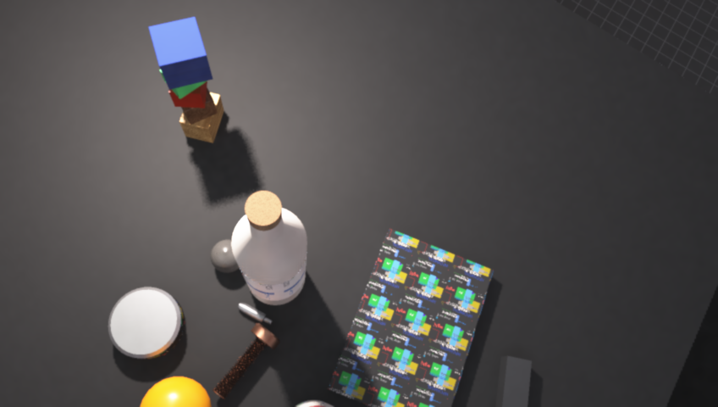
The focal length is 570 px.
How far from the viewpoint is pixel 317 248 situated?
0.774 meters

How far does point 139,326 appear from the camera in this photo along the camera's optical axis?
68.6 cm

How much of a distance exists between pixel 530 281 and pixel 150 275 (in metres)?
0.510

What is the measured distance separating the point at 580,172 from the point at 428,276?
0.964 ft

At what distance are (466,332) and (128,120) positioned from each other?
545mm

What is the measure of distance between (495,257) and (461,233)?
5.8 centimetres

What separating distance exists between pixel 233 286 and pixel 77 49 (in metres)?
0.418

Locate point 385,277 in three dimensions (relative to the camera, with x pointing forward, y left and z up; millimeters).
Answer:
(747, -35, -97)

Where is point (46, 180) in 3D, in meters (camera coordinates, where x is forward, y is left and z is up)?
(0.765, 0.419, 0.031)

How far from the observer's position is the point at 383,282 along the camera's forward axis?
74.5 cm

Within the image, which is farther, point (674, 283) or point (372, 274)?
point (674, 283)

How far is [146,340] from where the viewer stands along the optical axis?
2.239 feet

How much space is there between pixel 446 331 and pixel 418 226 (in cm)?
14.9

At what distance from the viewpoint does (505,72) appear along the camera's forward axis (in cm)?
89.1

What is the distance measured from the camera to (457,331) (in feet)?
2.412

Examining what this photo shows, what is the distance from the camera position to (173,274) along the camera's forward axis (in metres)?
0.744

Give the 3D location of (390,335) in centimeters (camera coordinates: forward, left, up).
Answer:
(72.5, -4.0, -16.7)

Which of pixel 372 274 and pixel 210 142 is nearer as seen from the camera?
pixel 372 274

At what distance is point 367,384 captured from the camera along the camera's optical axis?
0.704m

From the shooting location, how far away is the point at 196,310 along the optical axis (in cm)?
73.3
